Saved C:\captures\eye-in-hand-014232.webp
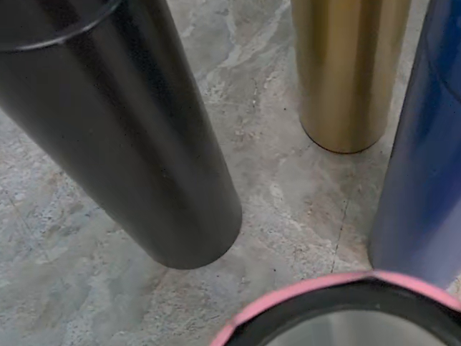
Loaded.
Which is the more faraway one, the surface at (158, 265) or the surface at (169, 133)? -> the surface at (158, 265)
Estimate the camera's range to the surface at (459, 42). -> 11.5 cm
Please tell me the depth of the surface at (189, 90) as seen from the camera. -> 21.4 cm
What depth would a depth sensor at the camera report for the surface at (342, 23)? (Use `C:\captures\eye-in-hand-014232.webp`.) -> 23.7 cm
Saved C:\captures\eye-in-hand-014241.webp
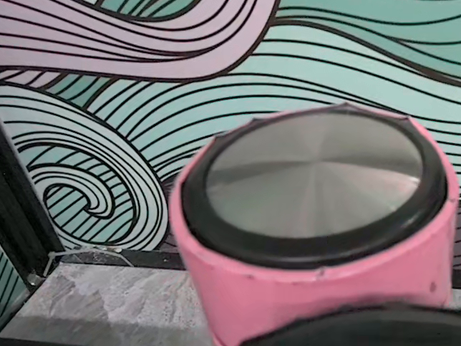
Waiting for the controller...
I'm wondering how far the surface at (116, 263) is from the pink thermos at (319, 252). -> 42.8 cm
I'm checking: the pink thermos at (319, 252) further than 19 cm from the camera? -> no
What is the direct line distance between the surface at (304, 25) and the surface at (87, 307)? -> 26.8 cm
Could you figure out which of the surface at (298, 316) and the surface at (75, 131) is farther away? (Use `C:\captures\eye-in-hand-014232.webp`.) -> the surface at (75, 131)
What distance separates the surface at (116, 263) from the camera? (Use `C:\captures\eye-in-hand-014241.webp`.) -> 49.7 cm
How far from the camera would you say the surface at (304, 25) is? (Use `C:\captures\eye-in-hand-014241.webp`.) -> 33.5 cm
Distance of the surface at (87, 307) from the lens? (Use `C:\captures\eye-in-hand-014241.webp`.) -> 43.3 cm
